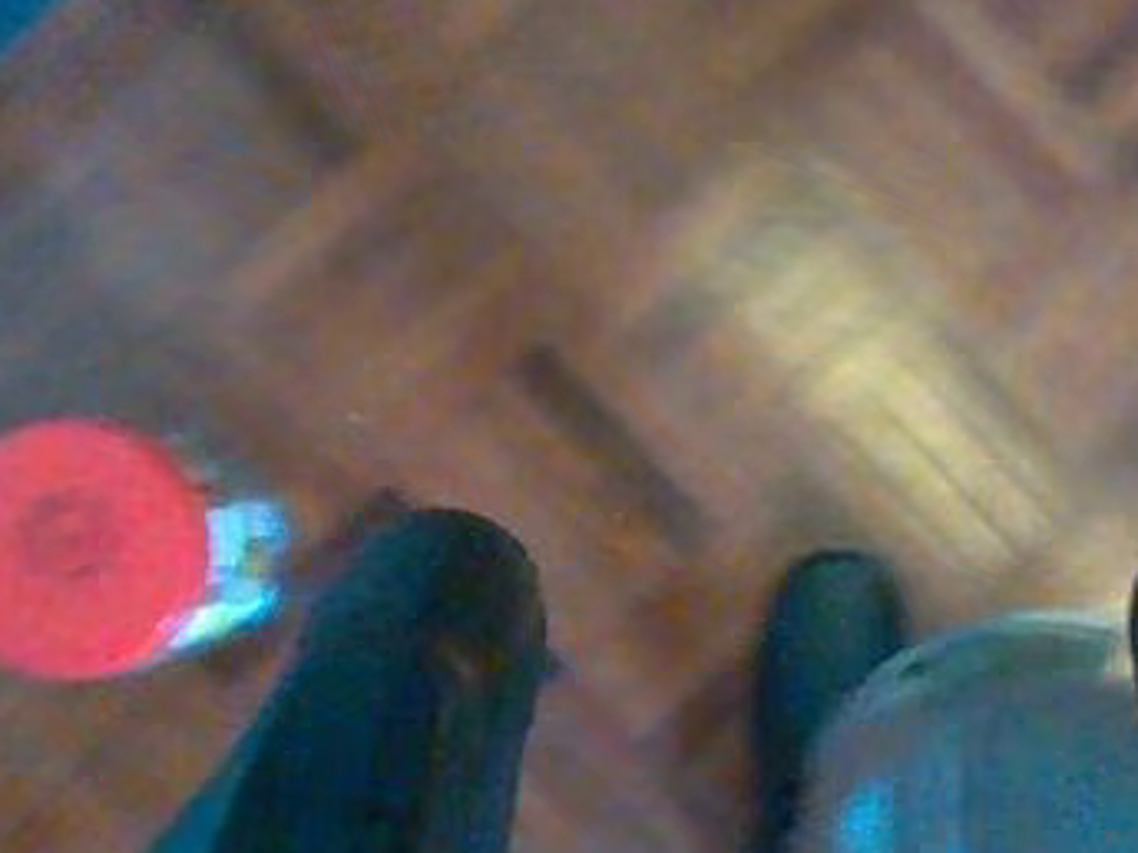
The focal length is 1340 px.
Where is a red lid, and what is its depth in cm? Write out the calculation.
Position in the image: (67, 570)
Endpoints: (69, 421), (69, 679)
Apparent span = 679 - 421 = 258 px
True span ~ 9.5 cm
Distance = focal length * true span / apparent span = 1340 * 9.5 / 258 = 49.3 cm
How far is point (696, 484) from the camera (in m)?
0.646
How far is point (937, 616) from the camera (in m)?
0.665
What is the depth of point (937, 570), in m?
0.661
